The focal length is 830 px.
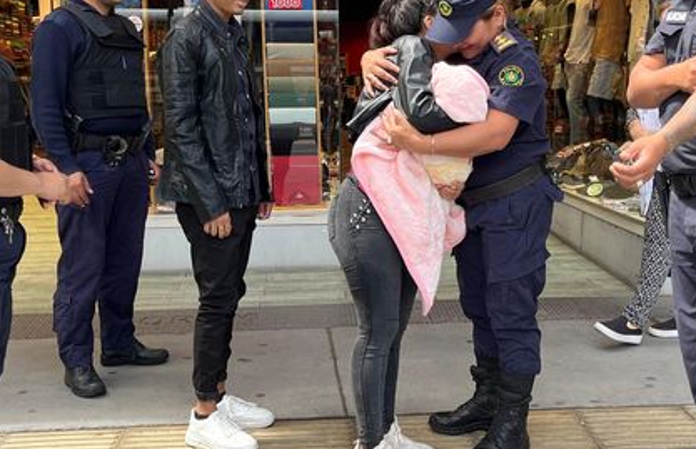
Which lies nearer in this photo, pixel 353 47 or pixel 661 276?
pixel 661 276

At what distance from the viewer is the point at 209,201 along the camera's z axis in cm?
304

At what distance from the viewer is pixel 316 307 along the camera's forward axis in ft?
16.8

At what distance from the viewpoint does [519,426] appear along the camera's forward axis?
10.2 feet

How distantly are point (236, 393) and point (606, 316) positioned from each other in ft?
7.56

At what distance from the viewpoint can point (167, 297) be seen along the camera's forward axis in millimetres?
5410

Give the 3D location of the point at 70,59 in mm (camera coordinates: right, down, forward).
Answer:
(-1237, -738, 3617)

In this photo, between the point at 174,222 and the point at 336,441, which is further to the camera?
the point at 174,222

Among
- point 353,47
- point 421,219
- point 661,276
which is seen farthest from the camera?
point 353,47

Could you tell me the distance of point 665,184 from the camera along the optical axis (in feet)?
9.39

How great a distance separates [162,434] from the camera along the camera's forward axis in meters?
3.38

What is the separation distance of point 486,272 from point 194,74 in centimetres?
132

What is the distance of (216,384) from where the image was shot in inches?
129

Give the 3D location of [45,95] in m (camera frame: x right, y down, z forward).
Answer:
(-1.32, -0.56, 3.53)

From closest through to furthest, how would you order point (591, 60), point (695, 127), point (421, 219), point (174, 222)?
point (695, 127) → point (421, 219) → point (174, 222) → point (591, 60)

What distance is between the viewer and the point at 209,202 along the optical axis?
3.04m

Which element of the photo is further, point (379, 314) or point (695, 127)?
point (379, 314)

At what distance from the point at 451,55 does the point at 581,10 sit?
531 cm

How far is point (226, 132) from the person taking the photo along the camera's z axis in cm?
314

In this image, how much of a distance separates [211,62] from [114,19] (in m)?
0.99

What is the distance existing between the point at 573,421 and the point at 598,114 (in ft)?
15.5

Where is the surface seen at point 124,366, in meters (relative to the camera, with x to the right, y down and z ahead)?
(-1.14, 0.72, 4.18)
